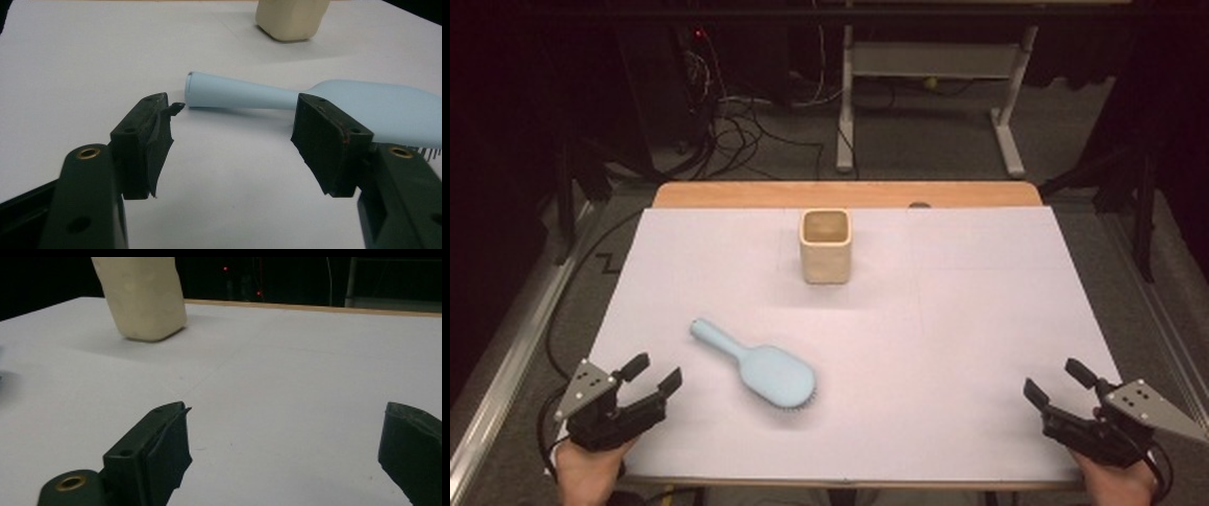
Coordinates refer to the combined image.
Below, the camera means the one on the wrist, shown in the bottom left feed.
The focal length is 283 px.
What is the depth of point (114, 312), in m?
0.372
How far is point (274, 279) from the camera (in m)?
1.815
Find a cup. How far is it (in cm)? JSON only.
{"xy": [143, 296], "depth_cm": 34.4}
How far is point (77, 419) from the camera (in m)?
0.246
